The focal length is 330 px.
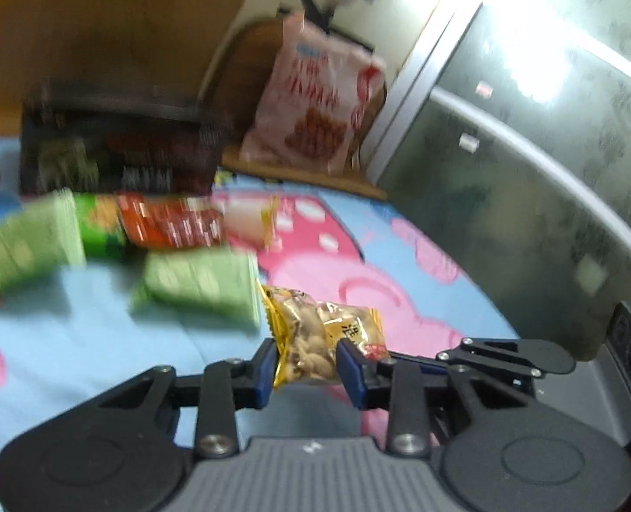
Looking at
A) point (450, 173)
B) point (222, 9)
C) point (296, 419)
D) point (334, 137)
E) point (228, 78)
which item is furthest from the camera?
point (450, 173)

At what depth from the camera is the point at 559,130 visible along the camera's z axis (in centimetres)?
43.0

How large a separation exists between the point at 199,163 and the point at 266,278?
138 millimetres

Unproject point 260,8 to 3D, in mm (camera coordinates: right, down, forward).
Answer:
(-82, -382, 388)

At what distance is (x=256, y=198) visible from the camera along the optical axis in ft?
1.235

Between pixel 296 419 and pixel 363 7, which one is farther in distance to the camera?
pixel 363 7

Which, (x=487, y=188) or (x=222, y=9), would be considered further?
(x=487, y=188)

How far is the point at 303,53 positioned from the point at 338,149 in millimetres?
186

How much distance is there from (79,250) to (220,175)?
10.21 inches

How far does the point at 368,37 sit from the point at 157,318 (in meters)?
0.621

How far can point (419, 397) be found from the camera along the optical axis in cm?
7.6

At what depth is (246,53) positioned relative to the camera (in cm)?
42.2

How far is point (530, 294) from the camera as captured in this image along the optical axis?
500 millimetres

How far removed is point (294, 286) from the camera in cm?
27.1

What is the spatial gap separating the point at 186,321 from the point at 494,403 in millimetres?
178

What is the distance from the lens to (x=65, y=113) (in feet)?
0.605

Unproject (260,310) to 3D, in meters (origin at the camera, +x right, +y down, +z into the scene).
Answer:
(-0.039, 0.038, 0.228)

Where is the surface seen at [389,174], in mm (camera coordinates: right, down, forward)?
(164, -182, 702)

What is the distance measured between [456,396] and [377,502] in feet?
0.148

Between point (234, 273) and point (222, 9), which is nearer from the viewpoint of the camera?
point (234, 273)

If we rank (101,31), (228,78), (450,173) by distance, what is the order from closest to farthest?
(101,31) < (228,78) < (450,173)

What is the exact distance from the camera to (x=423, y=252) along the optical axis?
477 millimetres

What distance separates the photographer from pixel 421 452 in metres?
0.056
